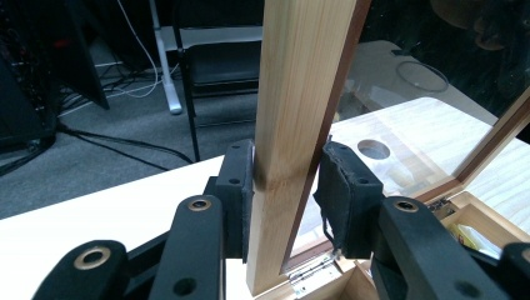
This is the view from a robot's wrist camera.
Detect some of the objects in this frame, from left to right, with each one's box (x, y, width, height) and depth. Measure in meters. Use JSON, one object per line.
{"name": "black cable", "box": [0, 138, 55, 40], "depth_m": 1.325}
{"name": "black computer tower", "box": [0, 0, 58, 149], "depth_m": 1.315}
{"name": "black cable", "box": [58, 124, 134, 40], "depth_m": 1.433}
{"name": "black folding chair", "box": [172, 0, 92, 161], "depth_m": 1.133}

